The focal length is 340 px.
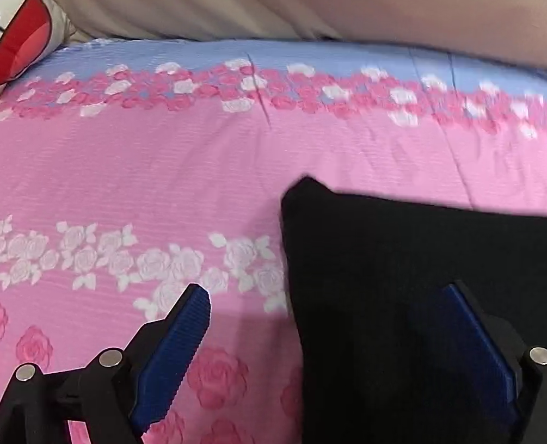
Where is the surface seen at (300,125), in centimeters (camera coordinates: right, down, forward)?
(2.6, -9.6, 32.9)

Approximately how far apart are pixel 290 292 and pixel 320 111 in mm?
217

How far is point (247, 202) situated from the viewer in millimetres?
261

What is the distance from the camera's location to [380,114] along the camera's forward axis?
1.147 feet

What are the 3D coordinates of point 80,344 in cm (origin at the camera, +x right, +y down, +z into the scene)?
(-12.7, 8.0, 18.2)

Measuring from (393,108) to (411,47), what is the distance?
180mm

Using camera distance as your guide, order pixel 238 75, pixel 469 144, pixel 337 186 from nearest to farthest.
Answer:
pixel 337 186 → pixel 469 144 → pixel 238 75

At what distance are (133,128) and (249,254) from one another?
0.670ft

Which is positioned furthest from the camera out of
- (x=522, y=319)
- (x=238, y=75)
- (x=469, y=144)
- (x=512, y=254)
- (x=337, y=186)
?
(x=238, y=75)

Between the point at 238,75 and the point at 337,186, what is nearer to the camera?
the point at 337,186

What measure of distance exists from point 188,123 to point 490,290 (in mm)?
311

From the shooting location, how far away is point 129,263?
0.223m

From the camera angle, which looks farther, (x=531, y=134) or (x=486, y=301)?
(x=531, y=134)

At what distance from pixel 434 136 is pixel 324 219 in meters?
0.191

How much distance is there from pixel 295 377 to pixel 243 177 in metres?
0.166

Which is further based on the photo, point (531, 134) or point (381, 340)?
point (531, 134)

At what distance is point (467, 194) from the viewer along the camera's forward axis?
10.82 inches

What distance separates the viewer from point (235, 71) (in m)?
0.407

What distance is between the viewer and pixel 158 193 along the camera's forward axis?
0.266m

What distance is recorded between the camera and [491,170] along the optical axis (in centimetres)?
29.5

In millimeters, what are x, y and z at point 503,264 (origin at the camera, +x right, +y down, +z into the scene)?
(165, 34, 203)

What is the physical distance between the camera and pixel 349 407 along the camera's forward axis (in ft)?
0.505

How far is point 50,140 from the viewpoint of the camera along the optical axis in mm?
320
